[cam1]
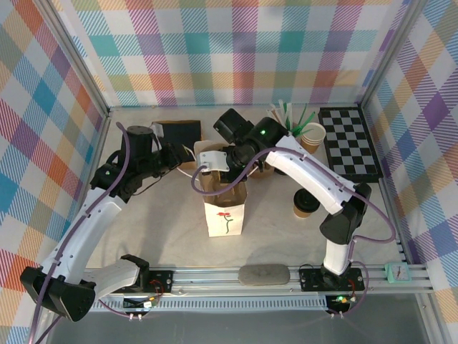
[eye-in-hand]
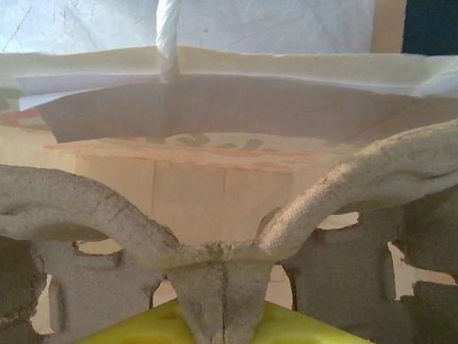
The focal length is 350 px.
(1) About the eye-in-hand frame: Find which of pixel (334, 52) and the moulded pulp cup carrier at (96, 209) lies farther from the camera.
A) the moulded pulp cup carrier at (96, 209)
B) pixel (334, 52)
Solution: B) pixel (334, 52)
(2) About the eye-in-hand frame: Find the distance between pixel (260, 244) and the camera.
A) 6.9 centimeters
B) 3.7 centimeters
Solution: A) 6.9 centimeters
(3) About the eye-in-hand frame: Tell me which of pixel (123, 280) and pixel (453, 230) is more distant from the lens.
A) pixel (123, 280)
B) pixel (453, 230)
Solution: B) pixel (453, 230)
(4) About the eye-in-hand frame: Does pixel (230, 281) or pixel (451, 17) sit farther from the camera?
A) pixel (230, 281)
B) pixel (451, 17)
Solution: B) pixel (451, 17)
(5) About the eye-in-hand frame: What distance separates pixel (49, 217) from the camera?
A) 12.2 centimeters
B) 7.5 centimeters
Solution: B) 7.5 centimeters
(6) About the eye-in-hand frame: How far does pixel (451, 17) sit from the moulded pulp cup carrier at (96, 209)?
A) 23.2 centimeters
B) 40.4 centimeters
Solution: B) 40.4 centimeters
